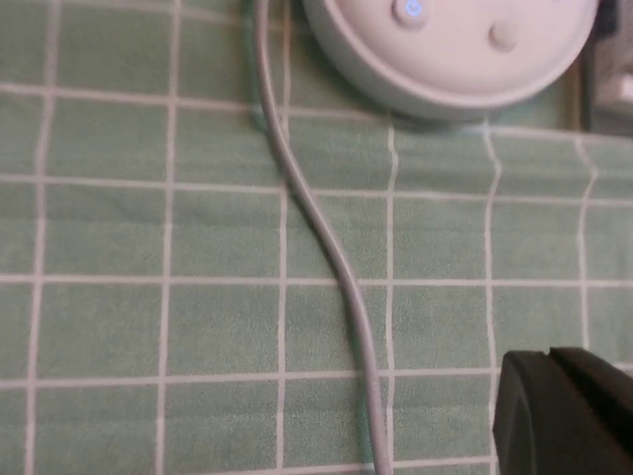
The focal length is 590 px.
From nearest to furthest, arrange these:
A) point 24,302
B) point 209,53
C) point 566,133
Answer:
point 24,302 → point 209,53 → point 566,133

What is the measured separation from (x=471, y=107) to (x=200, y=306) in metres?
0.143

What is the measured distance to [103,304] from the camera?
23.9 centimetres

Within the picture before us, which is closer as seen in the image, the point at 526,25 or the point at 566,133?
the point at 526,25

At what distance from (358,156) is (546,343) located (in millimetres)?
126

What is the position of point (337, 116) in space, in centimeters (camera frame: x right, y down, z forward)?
(1.0, -5.4, 26.8)

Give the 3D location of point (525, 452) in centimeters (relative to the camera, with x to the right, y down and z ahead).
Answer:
(3.4, 3.5, 9.6)

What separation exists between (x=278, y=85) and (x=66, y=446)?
17.1cm

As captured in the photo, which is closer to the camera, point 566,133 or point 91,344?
point 91,344

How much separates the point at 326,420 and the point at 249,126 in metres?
0.131

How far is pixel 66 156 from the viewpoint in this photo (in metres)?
0.241

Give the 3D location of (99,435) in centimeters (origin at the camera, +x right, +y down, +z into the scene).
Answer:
(-8.5, 7.8, 23.4)

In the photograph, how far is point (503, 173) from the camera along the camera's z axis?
0.930 feet

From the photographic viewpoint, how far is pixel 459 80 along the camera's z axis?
0.826 feet

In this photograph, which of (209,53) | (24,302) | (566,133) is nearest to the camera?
(24,302)

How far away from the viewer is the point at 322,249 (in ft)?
0.854

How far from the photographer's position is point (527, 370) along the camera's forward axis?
105mm

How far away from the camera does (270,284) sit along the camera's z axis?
0.834 ft

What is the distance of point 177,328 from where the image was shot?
0.801ft

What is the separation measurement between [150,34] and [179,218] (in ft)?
0.259

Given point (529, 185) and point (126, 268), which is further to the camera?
point (529, 185)

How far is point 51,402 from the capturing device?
231 millimetres

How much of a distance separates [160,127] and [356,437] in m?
0.156
